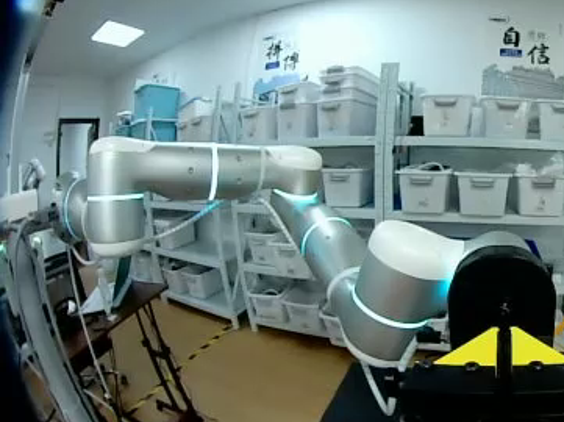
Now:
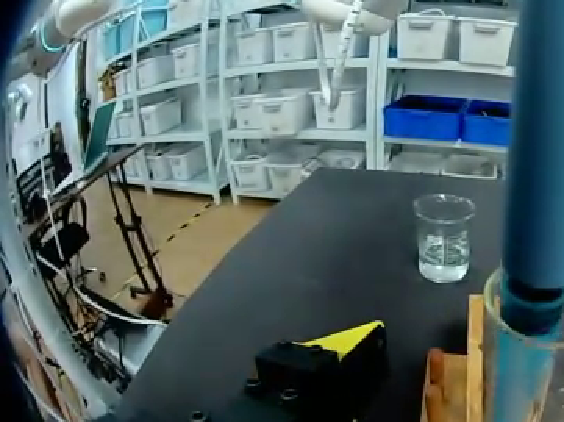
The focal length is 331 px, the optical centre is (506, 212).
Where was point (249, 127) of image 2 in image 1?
[264, 263]
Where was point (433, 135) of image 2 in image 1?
hidden
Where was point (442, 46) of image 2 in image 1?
[443, 199]
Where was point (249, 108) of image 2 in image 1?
[263, 246]
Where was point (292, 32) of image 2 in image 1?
hidden
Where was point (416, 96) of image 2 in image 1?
hidden
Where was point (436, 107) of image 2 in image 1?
hidden
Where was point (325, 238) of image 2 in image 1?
out of view
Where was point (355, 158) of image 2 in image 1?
hidden
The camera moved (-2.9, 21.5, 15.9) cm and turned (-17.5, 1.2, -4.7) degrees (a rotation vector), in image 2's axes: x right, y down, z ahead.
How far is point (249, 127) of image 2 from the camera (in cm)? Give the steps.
Same point in image 1: (264, 263)
Lens distortion: too large to triangulate
Estimated depth ≈ 160.4 cm
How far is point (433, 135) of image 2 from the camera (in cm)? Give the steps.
Same point in image 1: hidden, so can't triangulate
Estimated depth ≈ 167.3 cm
